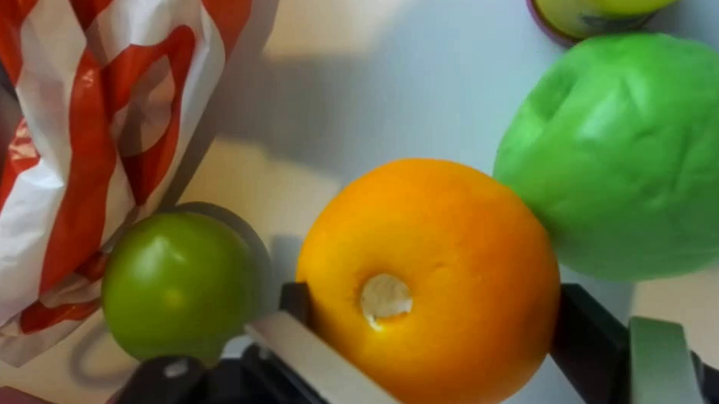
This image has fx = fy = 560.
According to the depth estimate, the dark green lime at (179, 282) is 21.4 centimeters from the camera.
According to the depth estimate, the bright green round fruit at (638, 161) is 15.5 centimeters from the camera.
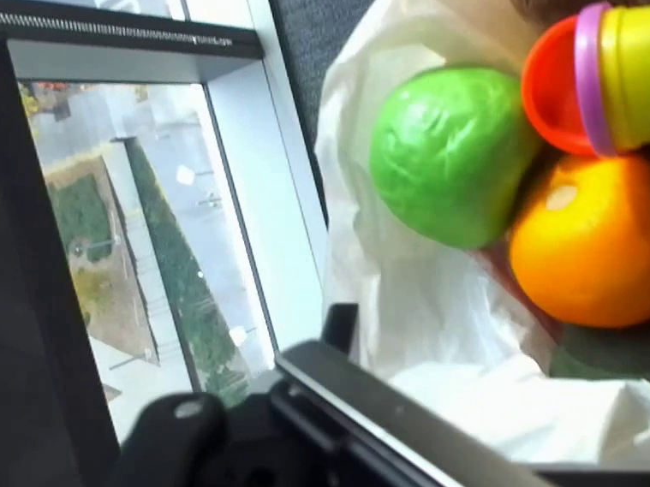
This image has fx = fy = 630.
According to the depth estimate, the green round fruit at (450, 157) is 24.6 centimeters from the camera.
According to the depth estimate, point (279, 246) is 138.5 centimeters from the camera.
